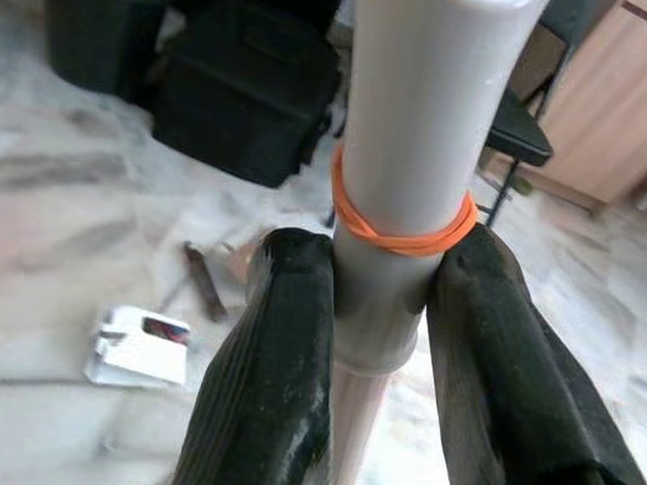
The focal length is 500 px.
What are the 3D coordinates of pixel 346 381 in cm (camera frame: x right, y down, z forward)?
(0.5, 3.1, 11.4)

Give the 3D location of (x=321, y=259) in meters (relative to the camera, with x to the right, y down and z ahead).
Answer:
(0.000, 0.003, 0.088)

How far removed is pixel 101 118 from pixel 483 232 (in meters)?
1.178

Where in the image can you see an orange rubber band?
(404, 244)

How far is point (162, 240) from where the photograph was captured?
0.969 meters

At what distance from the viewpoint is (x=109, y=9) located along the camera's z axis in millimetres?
1002

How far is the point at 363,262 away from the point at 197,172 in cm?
109.5

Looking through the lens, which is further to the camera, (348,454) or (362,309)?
(348,454)

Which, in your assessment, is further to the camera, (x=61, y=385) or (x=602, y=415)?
(x=61, y=385)

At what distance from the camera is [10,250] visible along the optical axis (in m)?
0.858

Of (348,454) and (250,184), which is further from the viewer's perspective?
(250,184)

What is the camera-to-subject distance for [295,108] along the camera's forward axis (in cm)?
102.9

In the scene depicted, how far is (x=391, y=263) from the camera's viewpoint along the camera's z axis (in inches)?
3.22

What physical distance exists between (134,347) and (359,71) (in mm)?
786

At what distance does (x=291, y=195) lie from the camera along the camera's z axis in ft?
3.980

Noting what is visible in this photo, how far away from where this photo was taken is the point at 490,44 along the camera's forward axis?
0.058m

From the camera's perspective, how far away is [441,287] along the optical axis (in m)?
0.084

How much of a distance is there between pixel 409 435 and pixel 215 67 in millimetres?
797
